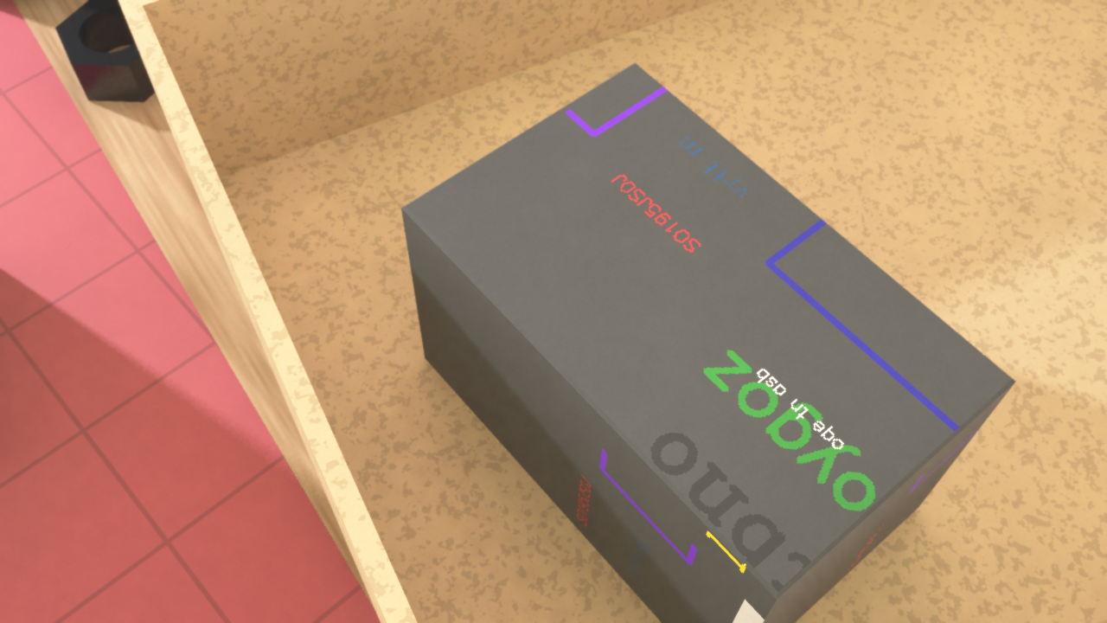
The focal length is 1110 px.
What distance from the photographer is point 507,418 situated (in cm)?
28.3

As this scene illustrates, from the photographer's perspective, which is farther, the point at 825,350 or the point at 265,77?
the point at 265,77

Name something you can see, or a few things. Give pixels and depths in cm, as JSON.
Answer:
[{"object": "box", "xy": [688, 356], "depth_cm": 23.6}]

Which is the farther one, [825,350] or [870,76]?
[870,76]

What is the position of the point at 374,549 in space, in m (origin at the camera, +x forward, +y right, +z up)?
(0.211, -0.034, -0.045)

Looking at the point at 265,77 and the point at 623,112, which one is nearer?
the point at 623,112

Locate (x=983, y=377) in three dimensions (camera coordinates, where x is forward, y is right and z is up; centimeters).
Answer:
(23.4, 9.1, -1.4)

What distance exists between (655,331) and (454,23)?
150 mm

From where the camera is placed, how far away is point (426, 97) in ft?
1.20

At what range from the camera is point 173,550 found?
28.8 centimetres

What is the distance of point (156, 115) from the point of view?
14.41 inches

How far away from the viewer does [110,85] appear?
0.36m

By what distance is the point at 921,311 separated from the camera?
0.796ft

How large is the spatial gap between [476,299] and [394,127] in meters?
0.13

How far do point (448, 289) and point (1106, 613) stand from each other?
0.18m

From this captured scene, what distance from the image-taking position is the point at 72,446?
0.30 metres

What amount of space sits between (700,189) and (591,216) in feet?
0.09

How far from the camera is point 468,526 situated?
28.9 cm
